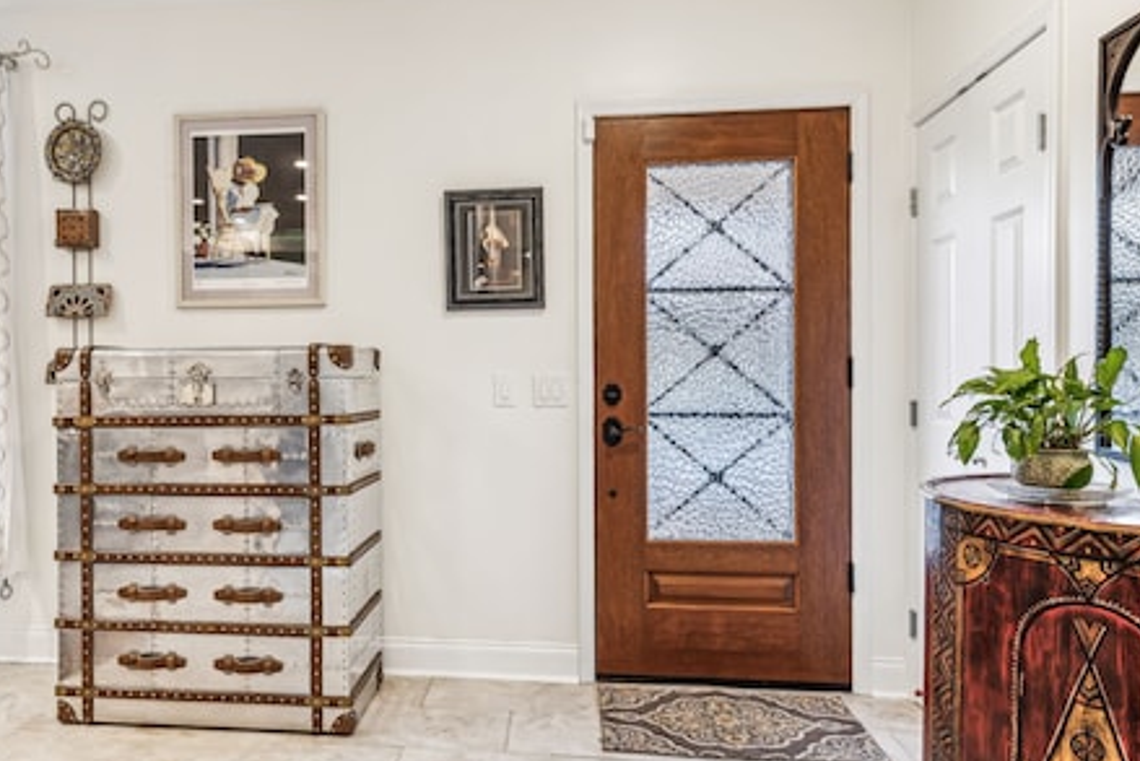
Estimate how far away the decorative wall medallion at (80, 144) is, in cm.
321.1
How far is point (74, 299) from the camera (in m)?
3.207
